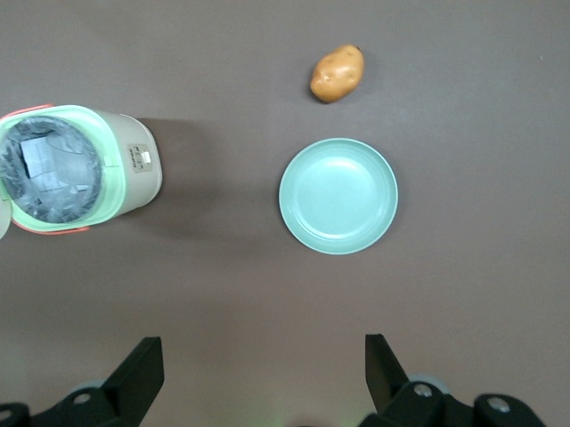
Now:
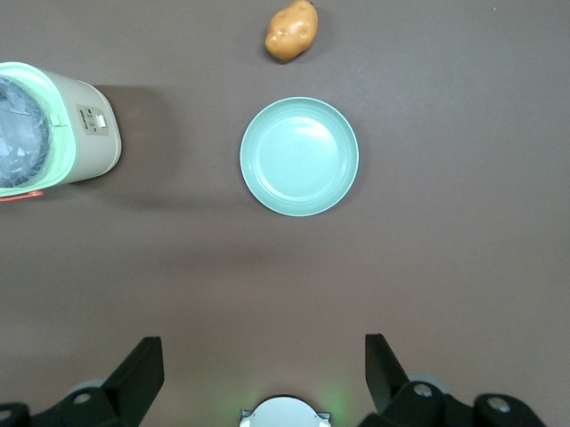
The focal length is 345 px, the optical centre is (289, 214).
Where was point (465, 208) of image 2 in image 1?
[501, 252]
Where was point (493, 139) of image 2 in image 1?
[534, 184]
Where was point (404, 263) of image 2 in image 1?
[437, 304]
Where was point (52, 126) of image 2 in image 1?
[105, 167]
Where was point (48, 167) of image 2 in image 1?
[98, 205]
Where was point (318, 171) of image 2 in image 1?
[355, 210]
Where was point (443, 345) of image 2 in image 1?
[472, 387]
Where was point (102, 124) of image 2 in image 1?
[148, 160]
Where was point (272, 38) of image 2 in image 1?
[318, 81]
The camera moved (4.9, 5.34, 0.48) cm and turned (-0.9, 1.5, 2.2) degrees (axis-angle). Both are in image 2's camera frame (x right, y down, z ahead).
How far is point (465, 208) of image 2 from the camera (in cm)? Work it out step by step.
Same point in image 1: (501, 252)
Lens distortion: small
With the camera's turn undone = (501, 252) rotated by (0.9, -1.5, -2.2) degrees = (490, 238)
Parallax in y = 238 − 208 = 30 px
Pixels from centre = 238 − 214 = 24 px
Depth = (focal length × move down − pixels from centre × move ahead) / parallax = (345 × 5.34 − 24 × 0.48) / 30 = (1842.3 − 11.52) / 30 = 1830.78 / 30 = 61.0 cm
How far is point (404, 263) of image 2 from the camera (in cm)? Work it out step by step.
Same point in image 1: (437, 304)
Lens distortion: small
With the camera's turn undone = (437, 304) rotated by (0.9, -1.5, -2.2) degrees = (429, 292)
Parallax in y = 292 − 263 = 29 px
Pixels from centre = 292 − 214 = 78 px
Depth = (focal length × move down − pixels from centre × move ahead) / parallax = (345 × 5.34 − 78 × 0.48) / 29 = (1842.3 − 37.44) / 29 = 1804.86 / 29 = 62.2 cm
